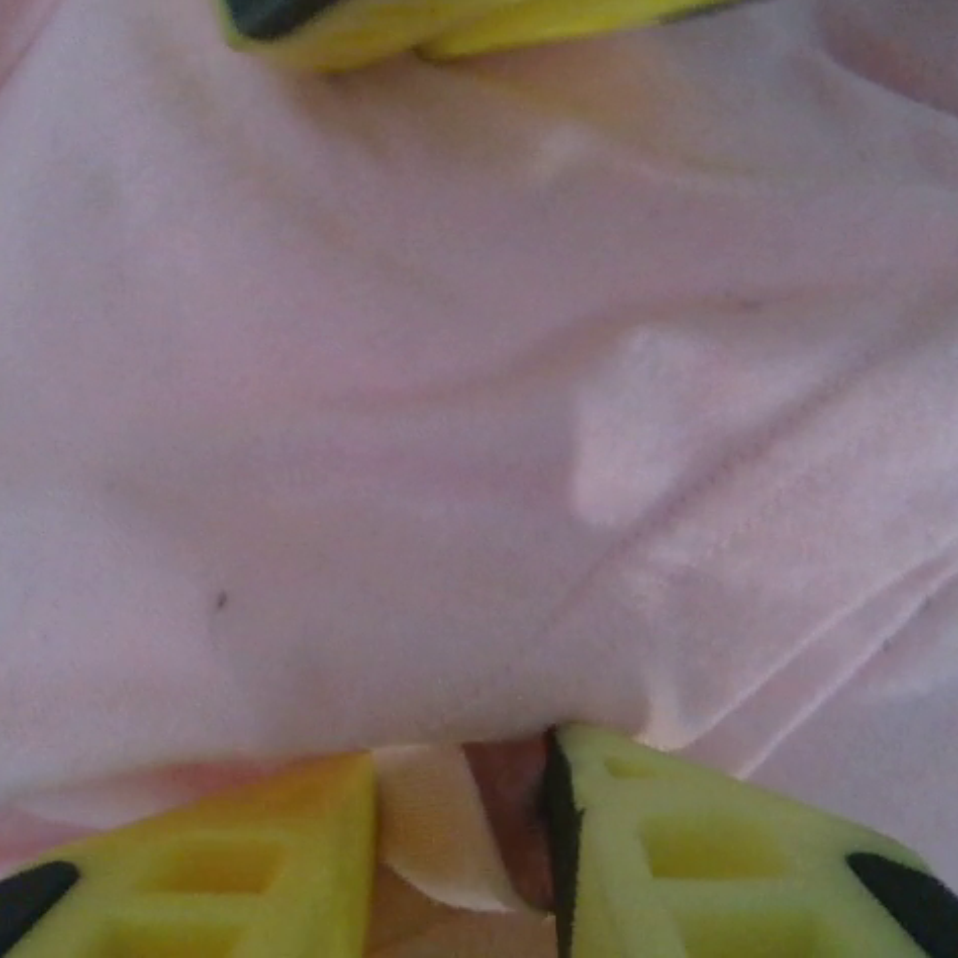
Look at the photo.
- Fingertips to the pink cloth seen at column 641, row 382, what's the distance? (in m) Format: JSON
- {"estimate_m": 0.053}
